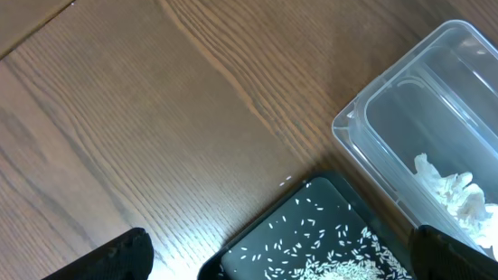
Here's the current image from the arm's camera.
> Looking at the image, is the white tissue at (x=494, y=223) situated on the gripper's left or right?
right
> Distance the end effector must still advance to come level with the white tissue at (x=494, y=223)? Report lengths in cm.
approx. 15.9 centimetres
